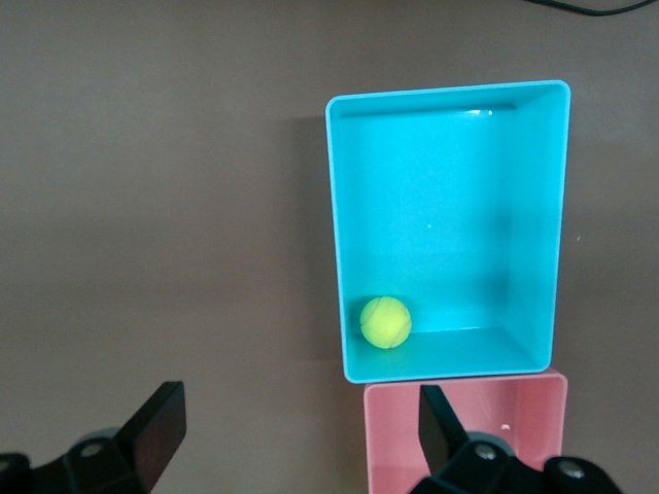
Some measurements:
teleop here, will the tennis ball fit between the pads at 3 cm open? (yes/no)

no

I'm wondering how far the tennis ball near 385,319 is from the pink bin near 520,409. (Unit: cm)

The distance is about 26.2 cm.

For this image, determine the depth of the blue bin near 447,175. (Unit: cm)

50.3 cm or so.

Depth of the pink bin near 520,409 from the viewer, in cm?

About 57.0 cm.

